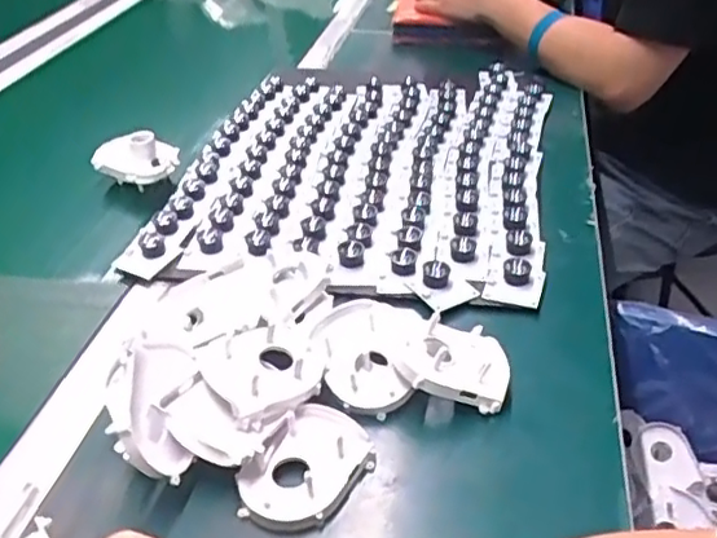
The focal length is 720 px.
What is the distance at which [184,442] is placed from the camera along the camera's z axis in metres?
0.435

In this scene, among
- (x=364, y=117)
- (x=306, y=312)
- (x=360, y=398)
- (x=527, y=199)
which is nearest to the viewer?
(x=360, y=398)

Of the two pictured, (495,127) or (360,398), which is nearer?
(360,398)

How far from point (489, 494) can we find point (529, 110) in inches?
19.17

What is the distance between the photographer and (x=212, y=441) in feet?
1.429

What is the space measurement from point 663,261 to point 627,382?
11.89 inches

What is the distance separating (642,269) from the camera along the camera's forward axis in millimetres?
1062

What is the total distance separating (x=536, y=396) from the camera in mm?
500

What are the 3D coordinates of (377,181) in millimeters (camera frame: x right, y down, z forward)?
(18, -83, 691)

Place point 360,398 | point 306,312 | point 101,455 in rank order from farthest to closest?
point 306,312
point 360,398
point 101,455

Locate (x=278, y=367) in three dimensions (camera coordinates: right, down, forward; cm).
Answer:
(-5.3, 6.6, 48.5)

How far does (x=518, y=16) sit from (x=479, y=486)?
0.652 meters

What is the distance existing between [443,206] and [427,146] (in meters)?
0.095

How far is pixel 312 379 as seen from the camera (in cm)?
47.9

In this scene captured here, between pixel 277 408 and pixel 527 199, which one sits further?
pixel 527 199

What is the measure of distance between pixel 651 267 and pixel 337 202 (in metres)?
0.597

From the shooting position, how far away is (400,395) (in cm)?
48.5

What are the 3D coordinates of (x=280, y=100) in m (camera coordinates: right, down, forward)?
(-0.092, -0.199, 0.852)

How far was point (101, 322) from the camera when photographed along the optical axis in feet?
1.961

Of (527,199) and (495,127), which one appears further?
(495,127)

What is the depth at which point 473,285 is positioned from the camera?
0.587 meters

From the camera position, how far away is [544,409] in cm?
49.3

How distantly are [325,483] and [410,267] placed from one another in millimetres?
213
